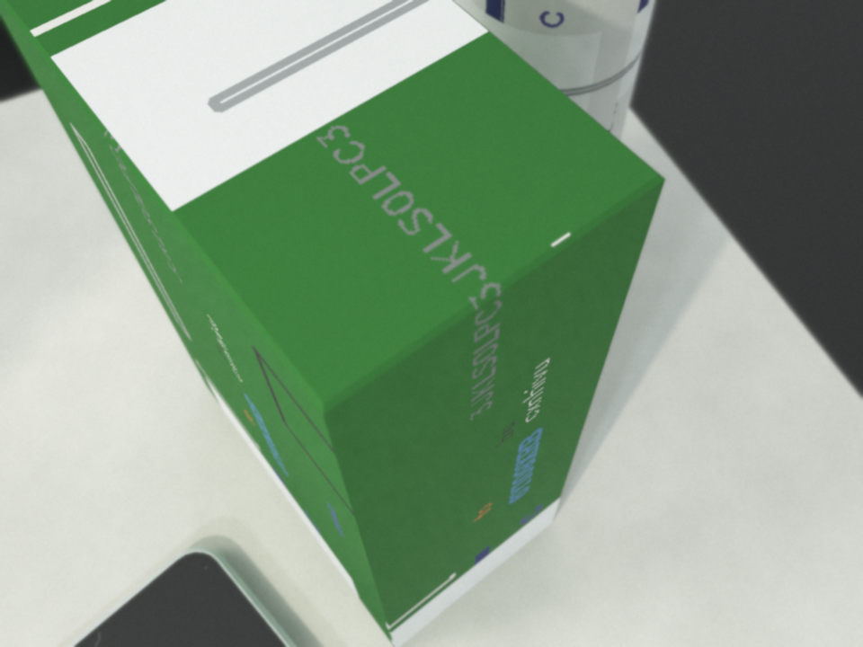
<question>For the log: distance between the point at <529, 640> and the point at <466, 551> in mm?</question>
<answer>About 51 millimeters apart.</answer>
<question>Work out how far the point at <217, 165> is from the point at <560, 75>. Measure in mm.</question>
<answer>129 millimeters</answer>
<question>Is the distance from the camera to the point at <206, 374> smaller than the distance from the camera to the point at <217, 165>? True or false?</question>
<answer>false</answer>
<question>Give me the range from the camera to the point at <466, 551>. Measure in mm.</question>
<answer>That's 209 millimeters.</answer>
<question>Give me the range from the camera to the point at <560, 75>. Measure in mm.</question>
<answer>Roughly 226 millimeters.</answer>
